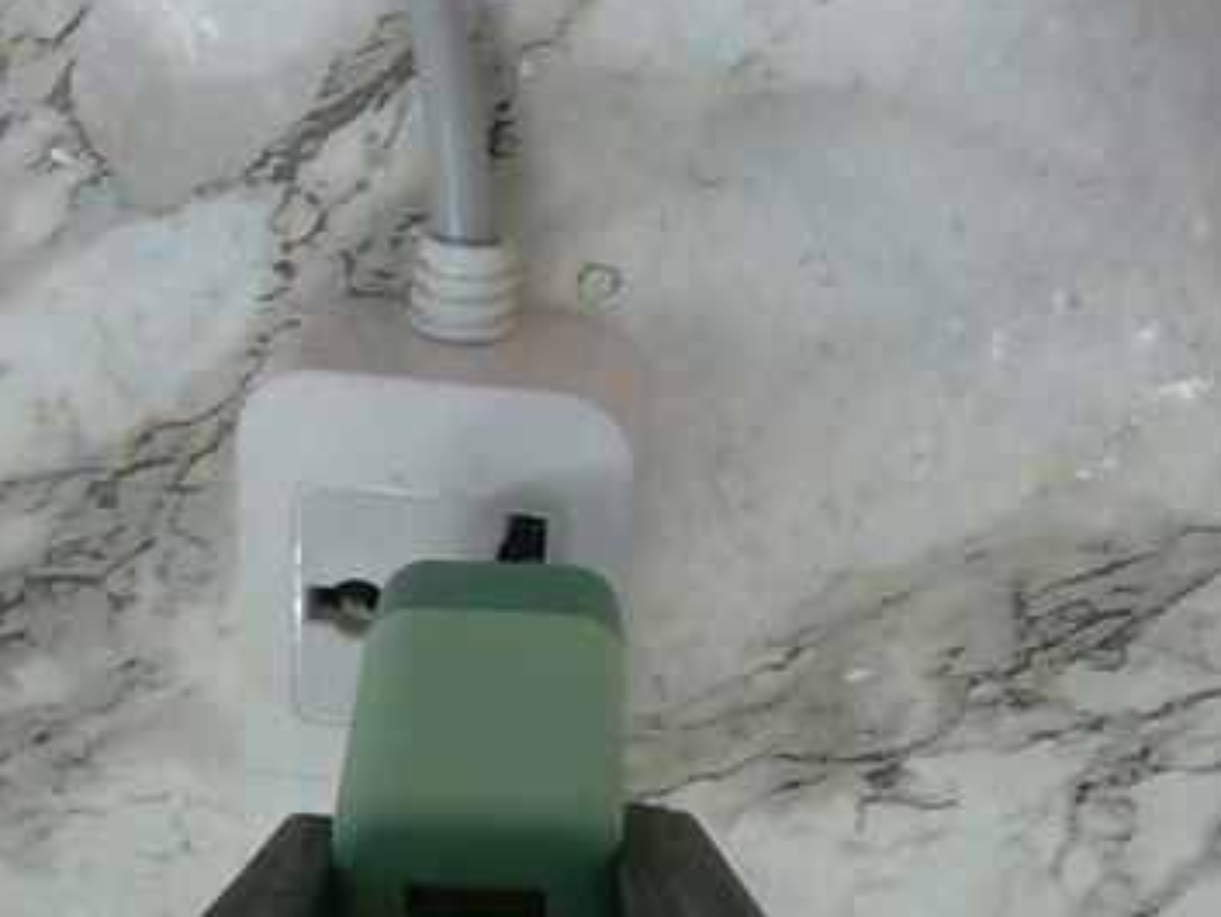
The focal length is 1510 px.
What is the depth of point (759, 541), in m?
0.213
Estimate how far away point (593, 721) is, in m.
0.142
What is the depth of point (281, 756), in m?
0.200
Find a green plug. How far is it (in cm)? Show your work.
Location: (482, 731)
Endpoints: (333, 834), (616, 848)
Size in the image = sqrt((616 - 333)^2 + (848 - 834)^2) = 283 px
Real size: about 2.5 cm
Distance from the camera = focal length * real size / size in the image = 1510 * 2.5 / 283 = 13.3 cm
